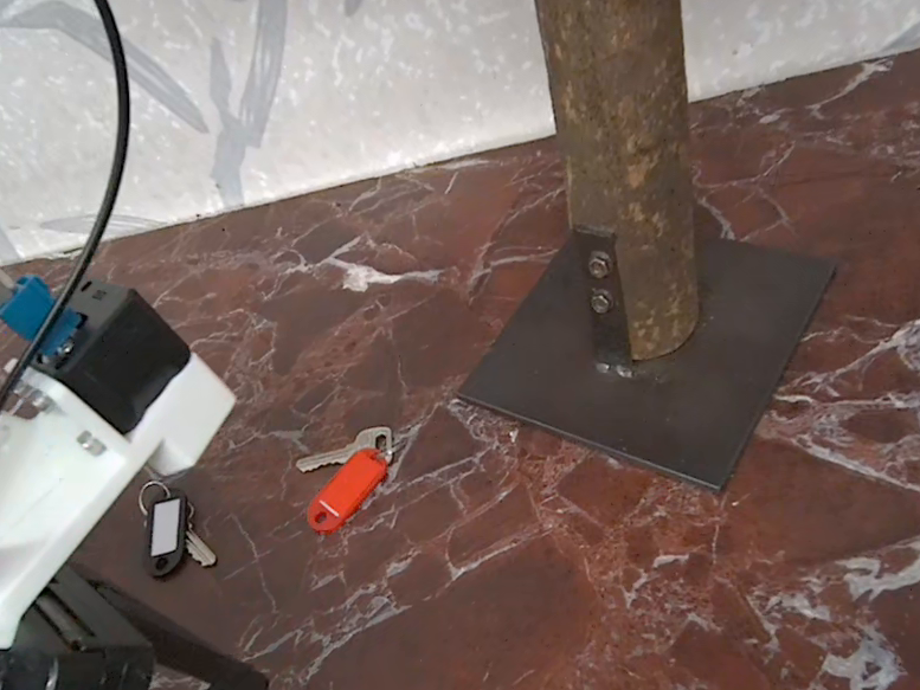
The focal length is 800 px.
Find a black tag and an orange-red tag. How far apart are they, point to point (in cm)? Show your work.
Black tag: at (168, 516), depth ≈ 41.7 cm
Orange-red tag: at (342, 496), depth ≈ 39.6 cm
Gap in the image plane ≈ 9.4 cm
Depth gap = 41.7 - 39.6 = 2.1 cm
Total distance = √(gap in the image plane² + depth gap²) = √(9.4² + 2.1²) = 9.6 cm
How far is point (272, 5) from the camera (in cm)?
52.0
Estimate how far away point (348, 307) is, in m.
0.487
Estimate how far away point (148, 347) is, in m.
0.220
